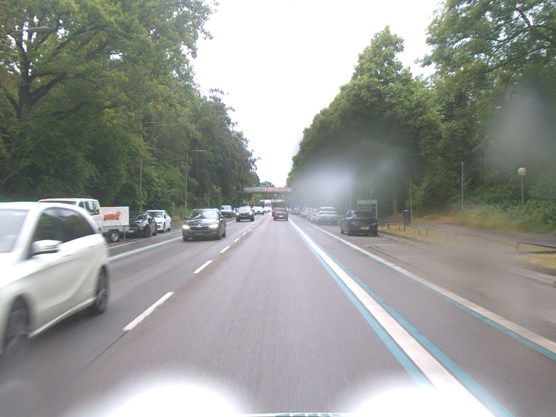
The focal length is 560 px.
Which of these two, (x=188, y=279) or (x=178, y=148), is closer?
(x=188, y=279)

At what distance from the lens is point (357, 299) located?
382 inches

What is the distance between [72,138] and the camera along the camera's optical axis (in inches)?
1217

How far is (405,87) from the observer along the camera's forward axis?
33.5m

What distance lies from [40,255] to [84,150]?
89.0ft

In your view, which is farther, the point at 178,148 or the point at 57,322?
the point at 178,148

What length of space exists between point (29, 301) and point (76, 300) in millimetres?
1286

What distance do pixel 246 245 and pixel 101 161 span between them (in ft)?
61.8

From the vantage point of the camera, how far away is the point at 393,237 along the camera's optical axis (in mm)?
28835

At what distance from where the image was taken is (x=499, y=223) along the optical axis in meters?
30.2

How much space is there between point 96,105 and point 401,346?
2581 cm

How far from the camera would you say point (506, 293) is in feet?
33.9

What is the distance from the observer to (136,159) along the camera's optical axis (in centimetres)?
4639

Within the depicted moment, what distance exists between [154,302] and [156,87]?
2495 cm

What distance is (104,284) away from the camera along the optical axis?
319 inches

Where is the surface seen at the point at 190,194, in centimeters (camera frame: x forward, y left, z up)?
(7343, 1134, 178)

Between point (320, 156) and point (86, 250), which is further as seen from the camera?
point (320, 156)

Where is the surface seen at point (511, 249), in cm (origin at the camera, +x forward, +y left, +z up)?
(1749, -734, -124)

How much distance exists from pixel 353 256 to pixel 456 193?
1119 inches

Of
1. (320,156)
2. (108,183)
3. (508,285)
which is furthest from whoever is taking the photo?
(320,156)

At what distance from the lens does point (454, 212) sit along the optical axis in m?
43.4

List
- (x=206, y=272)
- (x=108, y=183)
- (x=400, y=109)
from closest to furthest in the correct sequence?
(x=206, y=272)
(x=400, y=109)
(x=108, y=183)

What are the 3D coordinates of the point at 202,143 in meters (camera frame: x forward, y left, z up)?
(73.57, 9.92, 8.07)
